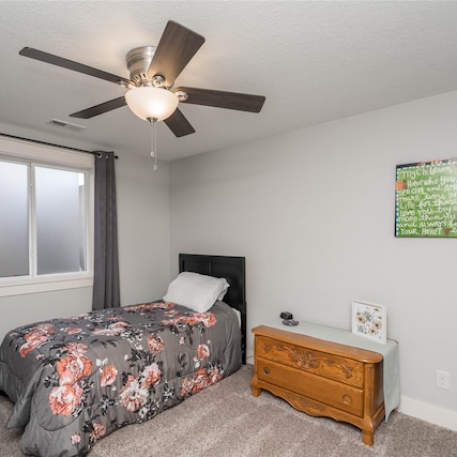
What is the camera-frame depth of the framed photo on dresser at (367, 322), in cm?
242.4
